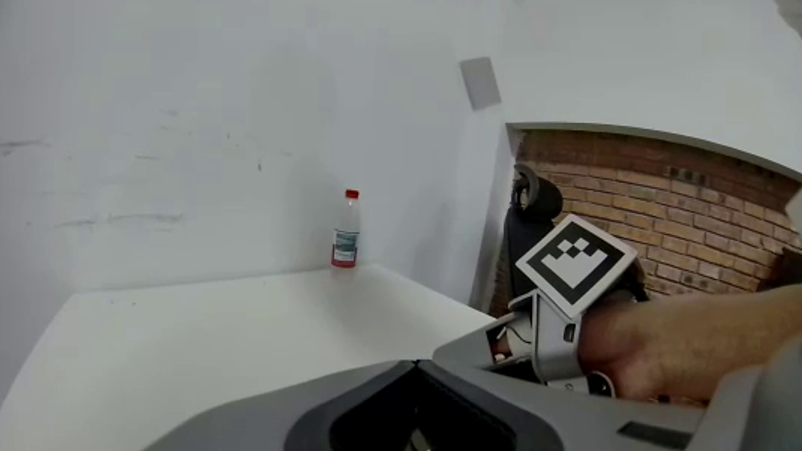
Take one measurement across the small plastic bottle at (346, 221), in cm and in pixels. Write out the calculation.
Real size ~ 20.1 cm
Endpoints: (343, 267), (350, 188)
Size in the image = sqrt((350 - 343)**2 + (267 - 188)**2) = 79 px
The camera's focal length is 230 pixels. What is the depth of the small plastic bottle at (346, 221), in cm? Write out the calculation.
Depth = focal length * real size / size in the image = 230 * 20.1 / 79 = 58.5 cm
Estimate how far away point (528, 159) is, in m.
1.09
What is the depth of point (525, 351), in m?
0.15
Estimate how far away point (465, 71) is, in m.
0.90
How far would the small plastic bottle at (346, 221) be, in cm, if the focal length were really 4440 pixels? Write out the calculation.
Depth = focal length * real size / size in the image = 4440 * 20.1 / 79 = 1129.7 cm
